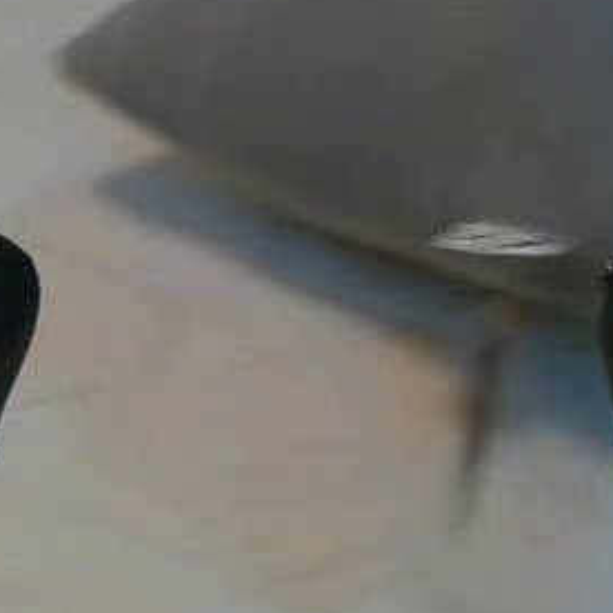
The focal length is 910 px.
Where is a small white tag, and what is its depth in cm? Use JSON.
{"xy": [489, 238], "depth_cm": 24.0}
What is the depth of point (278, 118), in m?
0.28
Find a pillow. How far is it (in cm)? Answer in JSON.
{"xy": [569, 25], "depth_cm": 23.7}
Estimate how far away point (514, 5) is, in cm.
24.5
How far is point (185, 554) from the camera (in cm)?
27.5
